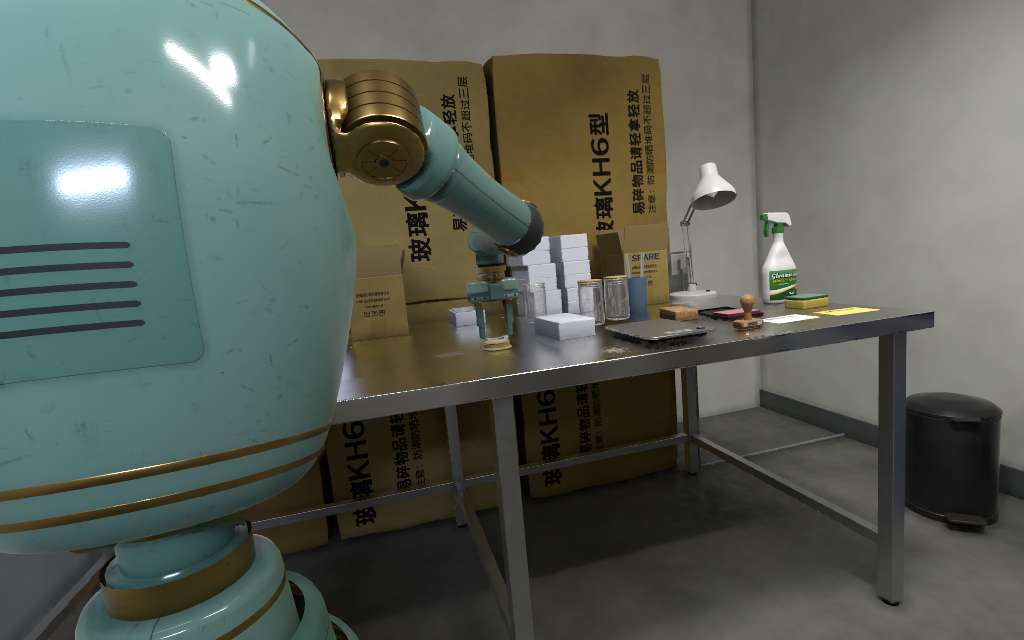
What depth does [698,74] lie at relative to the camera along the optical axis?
8.340 ft

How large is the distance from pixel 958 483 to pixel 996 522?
0.617ft

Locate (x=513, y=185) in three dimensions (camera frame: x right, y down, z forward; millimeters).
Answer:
(5, -493, 1831)

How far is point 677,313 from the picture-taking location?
4.285 ft

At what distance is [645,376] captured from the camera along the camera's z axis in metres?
2.060

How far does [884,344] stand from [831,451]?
122.2cm

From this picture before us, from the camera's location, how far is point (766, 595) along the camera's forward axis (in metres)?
1.354

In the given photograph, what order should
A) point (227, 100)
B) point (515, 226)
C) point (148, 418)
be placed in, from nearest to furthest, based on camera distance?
point (148, 418)
point (227, 100)
point (515, 226)

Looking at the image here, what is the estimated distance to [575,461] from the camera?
6.335 ft

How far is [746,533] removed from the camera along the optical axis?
1.644 meters

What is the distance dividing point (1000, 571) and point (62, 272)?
206.3 cm

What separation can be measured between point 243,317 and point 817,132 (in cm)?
264.5

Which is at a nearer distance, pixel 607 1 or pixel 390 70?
pixel 390 70

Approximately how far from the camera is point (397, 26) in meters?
2.143

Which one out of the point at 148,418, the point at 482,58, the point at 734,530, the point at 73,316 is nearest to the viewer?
the point at 73,316

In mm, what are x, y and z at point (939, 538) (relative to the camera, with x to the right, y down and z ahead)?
(1310, 670, 1531)

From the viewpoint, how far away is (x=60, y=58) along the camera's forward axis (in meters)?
0.330

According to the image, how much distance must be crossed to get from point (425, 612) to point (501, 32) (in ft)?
7.544

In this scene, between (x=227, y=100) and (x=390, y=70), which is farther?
(x=390, y=70)

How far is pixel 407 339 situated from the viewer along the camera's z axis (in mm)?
1432

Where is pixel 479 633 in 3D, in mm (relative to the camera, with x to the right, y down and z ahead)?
(-85, 822, 1309)

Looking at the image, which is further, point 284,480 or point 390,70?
point 390,70

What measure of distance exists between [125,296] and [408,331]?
46.80 inches
